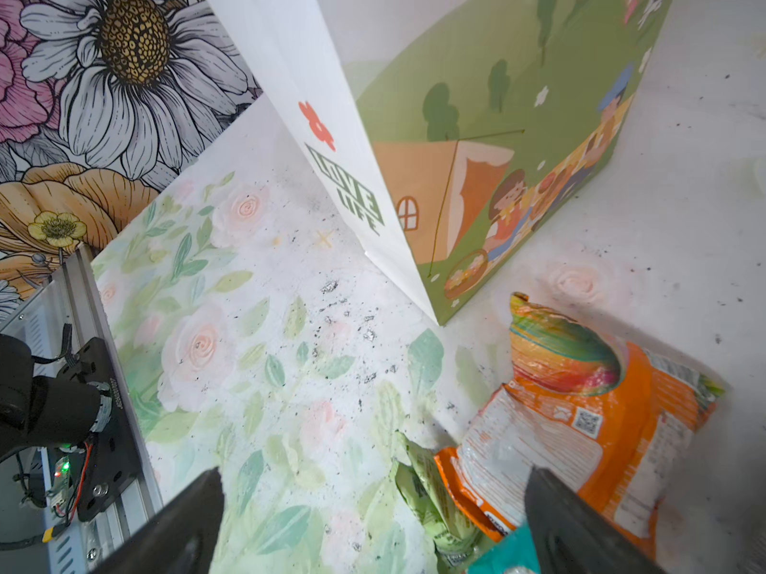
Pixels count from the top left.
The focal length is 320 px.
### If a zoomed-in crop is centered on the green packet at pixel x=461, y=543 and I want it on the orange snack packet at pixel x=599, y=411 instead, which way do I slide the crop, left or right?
right

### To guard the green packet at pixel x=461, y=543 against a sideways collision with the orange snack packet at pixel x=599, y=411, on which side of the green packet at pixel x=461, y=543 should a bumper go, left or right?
right

